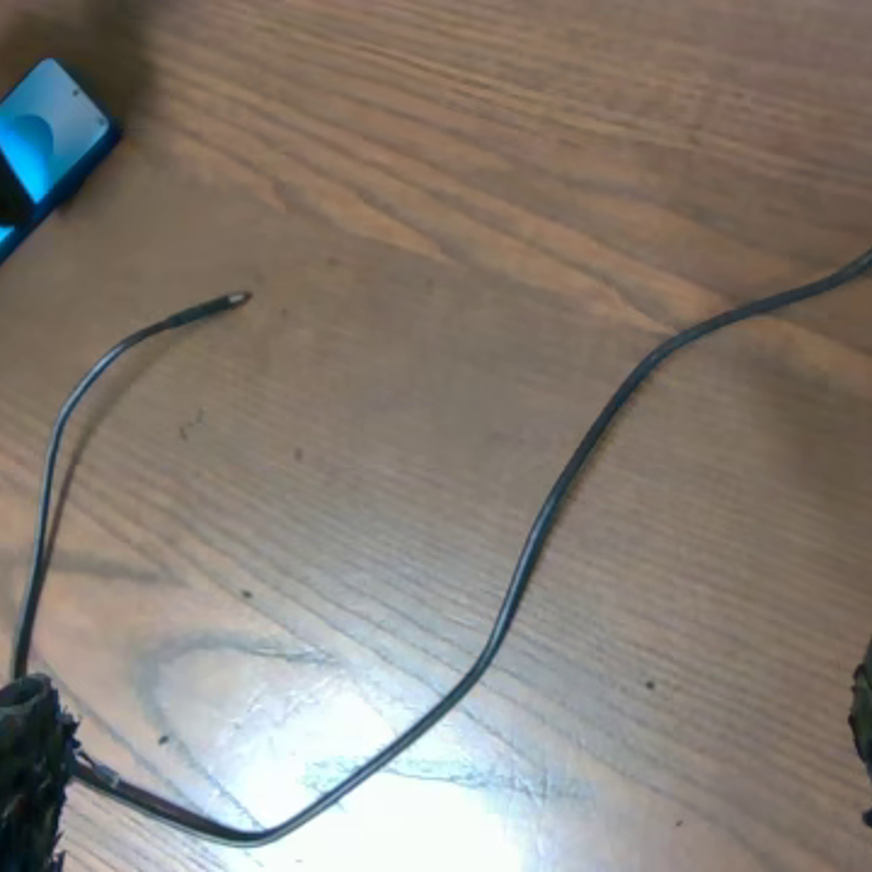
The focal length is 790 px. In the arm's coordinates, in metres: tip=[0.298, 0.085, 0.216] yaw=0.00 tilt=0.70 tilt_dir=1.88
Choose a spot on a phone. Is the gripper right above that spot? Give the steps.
Phone: pixel (49, 124)
Going straight down, the gripper lands at: (576, 651)
Error right in the picture: about -0.265 m
Error up in the picture: about 0.263 m
Picture right, in the arm's axes = (cos(yaw), sin(yaw)) = (cos(0.00), sin(0.00)) = (1.000, 0.000)
Picture up, in the arm's axes = (-sin(yaw), cos(yaw)) = (0.000, 1.000)
Move = error right * picture right + error up * picture up = -0.265 * (1.000, 0.000) + 0.263 * (0.000, 1.000) = (-0.265, 0.263) m
Target = tip + move = (0.298, 0.085) + (-0.265, 0.263) = (0.033, 0.348) m
Length of the move = sqrt((-0.265)^2 + 0.263^2) = 0.373 m
Lined up (within 0.02 m)? 0.373 >= 0.02, so no
